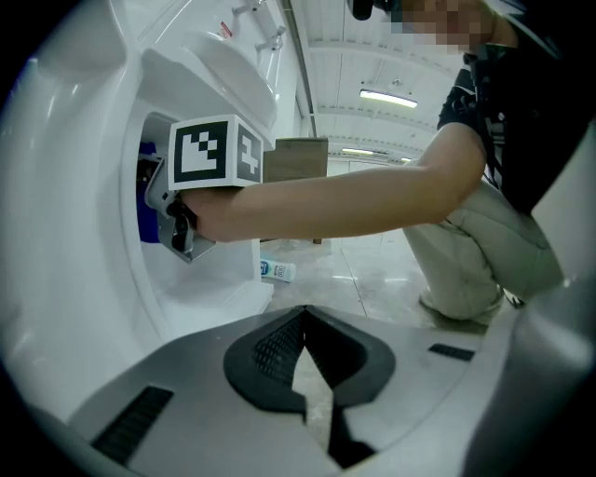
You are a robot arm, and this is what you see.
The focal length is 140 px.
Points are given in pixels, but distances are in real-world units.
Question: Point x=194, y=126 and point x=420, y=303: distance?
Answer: 24.3 inches

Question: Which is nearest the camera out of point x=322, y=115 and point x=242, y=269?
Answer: point x=242, y=269

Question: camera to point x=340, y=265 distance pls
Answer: 24.6 inches

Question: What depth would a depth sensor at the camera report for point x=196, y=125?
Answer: 3.5 inches

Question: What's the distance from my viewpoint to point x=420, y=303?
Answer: 13.3 inches

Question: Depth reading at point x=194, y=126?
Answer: 3.5 inches

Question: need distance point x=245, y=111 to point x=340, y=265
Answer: 24.6 inches

